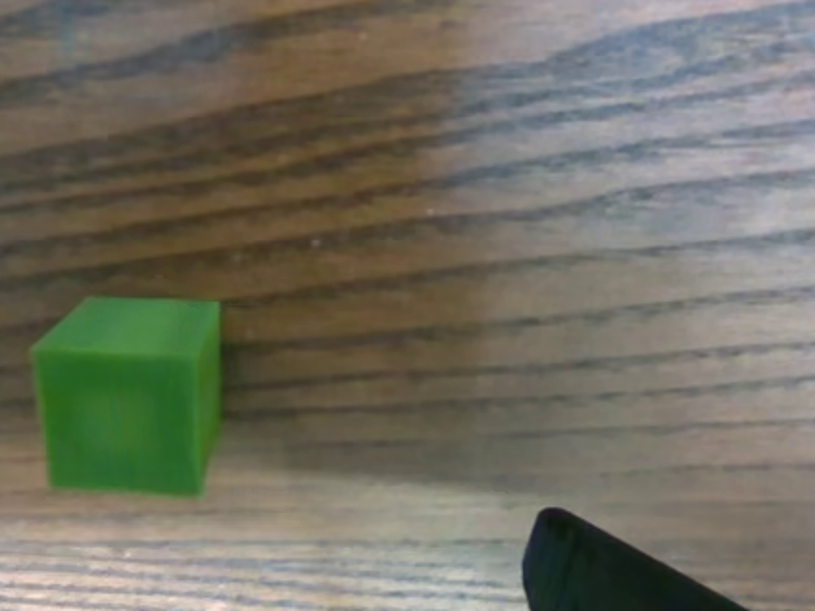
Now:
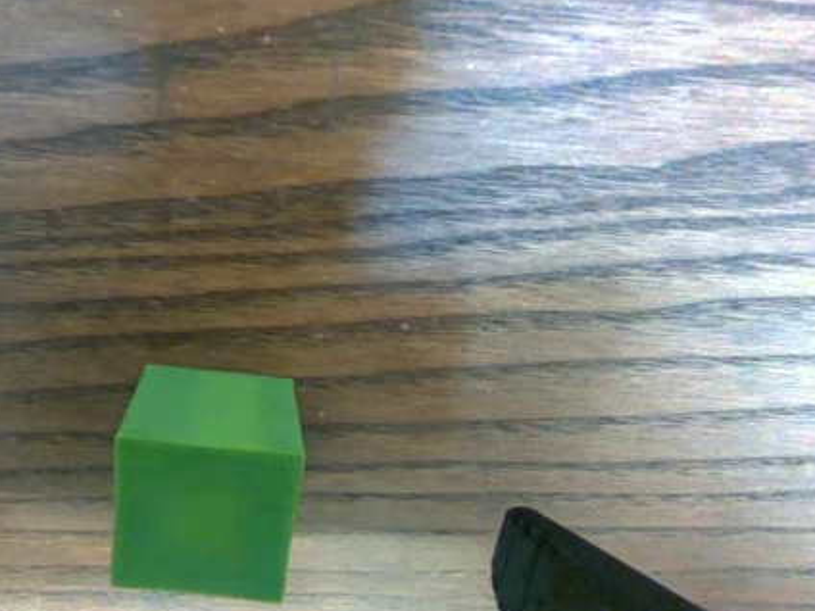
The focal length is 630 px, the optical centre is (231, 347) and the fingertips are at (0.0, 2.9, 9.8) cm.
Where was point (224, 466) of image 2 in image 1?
[127, 371]
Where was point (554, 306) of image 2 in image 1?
[460, 210]
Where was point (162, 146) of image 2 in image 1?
[72, 93]
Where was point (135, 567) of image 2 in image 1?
[66, 468]
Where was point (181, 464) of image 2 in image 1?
[93, 372]
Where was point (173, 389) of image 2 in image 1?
[101, 313]
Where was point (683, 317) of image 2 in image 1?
[590, 212]
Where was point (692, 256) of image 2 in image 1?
[591, 148]
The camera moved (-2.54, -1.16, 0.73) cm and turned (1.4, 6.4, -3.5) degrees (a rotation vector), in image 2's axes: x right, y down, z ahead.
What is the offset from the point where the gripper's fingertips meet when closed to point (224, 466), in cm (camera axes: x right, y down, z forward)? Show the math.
Same point in image 1: (127, 371)
Lens distortion: small
Without the rotation = (127, 371) rotated by (-1.4, -6.4, 3.5) degrees = (51, 378)
Shift in x = 51 - 224 = -173 px
Pixels from centre = 51 - 231 = -180 px
Depth = (focal length * move right - pixels from centre * move ahead) / shift = (630 * (-2.54) - (-180) * 0.73) / (-173) = (-1600.2 - (-131.4)) / (-173) = -1468.8 / (-173) = 8.5 cm
Right of the camera = (x - centre x) * depth / focal length = (224 - 231) * 8.5 / 630 = -0.1 cm
Down from the camera = (y - centre y) * depth / focal length = (466 - 347) * 8.5 / 630 = 1.6 cm
From the fingertips = (right, down, depth) - fingertips = (-0.1, 1.6, 8.5) - (0.0, 2.9, 9.8) = (-0.1, -1.3, -1.3) cm
Would closing now pinch that exact spot? maybe
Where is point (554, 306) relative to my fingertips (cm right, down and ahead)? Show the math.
Same point in image 1: (460, 210)
Lens distortion: small
Without the rotation = (460, 210) rotated by (-1.4, -6.4, 3.5) degrees = (389, 242)
Shift in x = 389 - 554 = -165 px
Pixels from centre = 389 - 231 = 158 px
Depth = (focal length * move right - pixels from centre * move ahead) / shift = (630 * (-2.54) - 158 * 0.73) / (-165) = (-1600.2 - 115.34) / (-165) = -1715.54 / (-165) = 10.4 cm
Right of the camera = (x - centre x) * depth / focal length = (554 - 231) * 10.4 / 630 = 5.3 cm
Down from the camera = (y - centre y) * depth / focal length = (306 - 347) * 10.4 / 630 = -0.7 cm
From the fingertips = (right, down, depth) - fingertips = (5.3, -0.7, 10.4) - (0.0, 2.9, 9.8) = (5.3, -3.6, 0.6) cm
Would closing now pinch that exact spot? no
